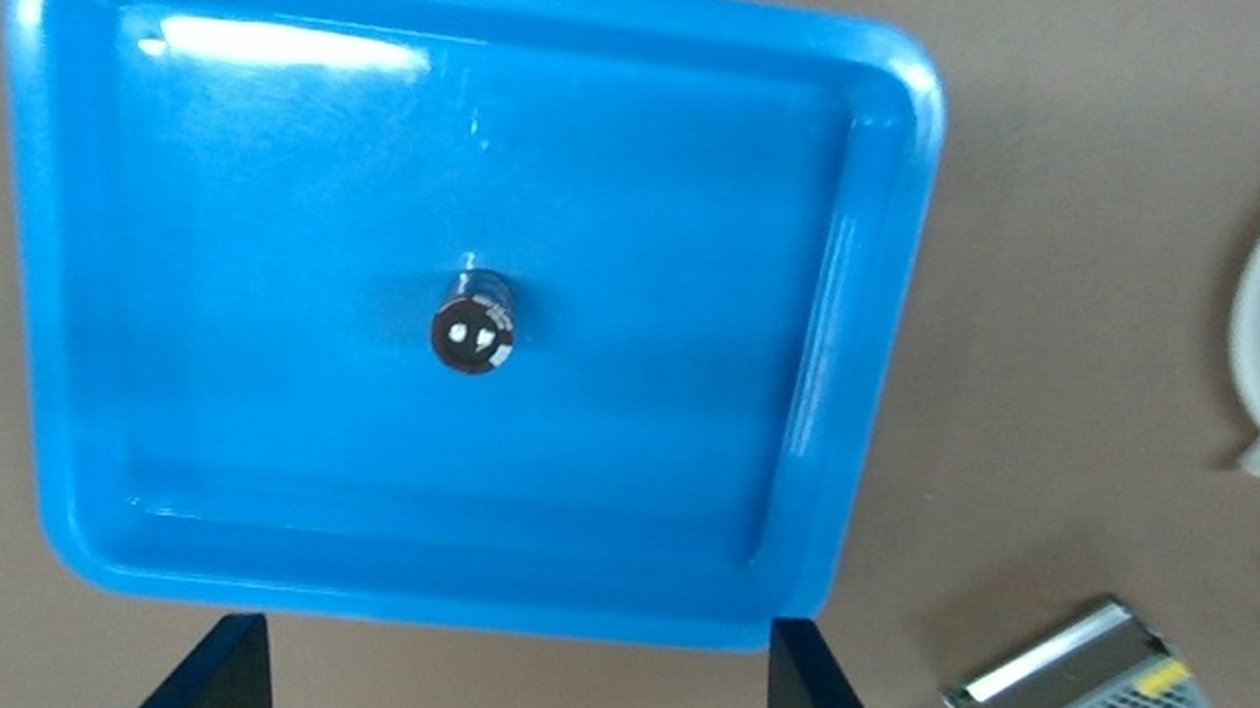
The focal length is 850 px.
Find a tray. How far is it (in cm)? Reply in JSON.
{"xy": [415, 606], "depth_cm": 36.3}
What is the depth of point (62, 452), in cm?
33.6
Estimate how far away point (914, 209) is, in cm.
31.9
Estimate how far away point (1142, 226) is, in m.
0.355
